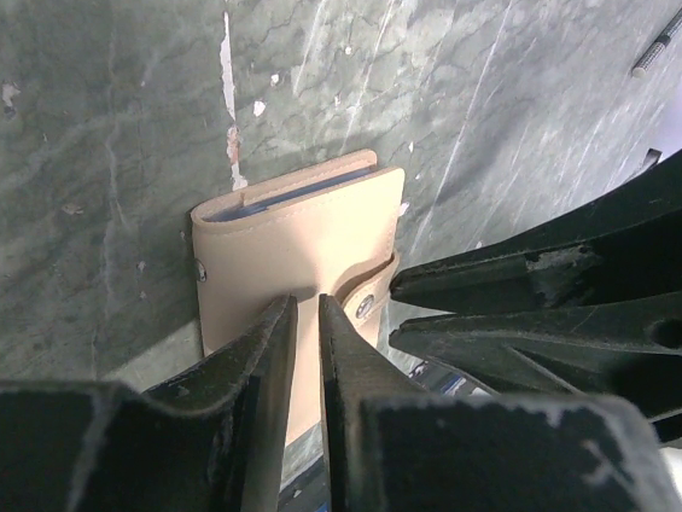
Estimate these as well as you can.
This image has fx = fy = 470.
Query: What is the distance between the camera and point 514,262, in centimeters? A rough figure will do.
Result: It's about 17 cm away.
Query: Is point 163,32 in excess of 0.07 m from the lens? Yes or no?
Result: Yes.
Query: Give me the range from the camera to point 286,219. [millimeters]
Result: 132 mm from the camera.
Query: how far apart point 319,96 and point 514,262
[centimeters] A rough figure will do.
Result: They're about 9 cm apart.
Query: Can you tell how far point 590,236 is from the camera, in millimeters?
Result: Around 156 mm.
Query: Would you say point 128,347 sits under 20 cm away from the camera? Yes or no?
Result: Yes.
